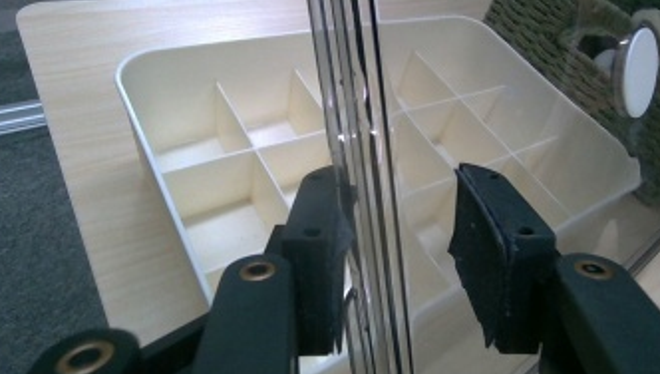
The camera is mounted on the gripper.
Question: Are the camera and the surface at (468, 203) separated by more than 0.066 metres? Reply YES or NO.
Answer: YES.

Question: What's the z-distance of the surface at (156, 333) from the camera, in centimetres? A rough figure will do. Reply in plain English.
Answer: From the viewpoint of this photo, the surface at (156, 333) is 23 centimetres away.

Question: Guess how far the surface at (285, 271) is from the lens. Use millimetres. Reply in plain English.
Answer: The estimated depth of the surface at (285, 271) from the camera is 71 millimetres.

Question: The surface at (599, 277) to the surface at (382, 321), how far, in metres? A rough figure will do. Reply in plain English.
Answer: From the surface at (599, 277) to the surface at (382, 321) it is 0.04 metres.

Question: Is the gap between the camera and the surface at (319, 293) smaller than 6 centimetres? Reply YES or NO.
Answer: NO.

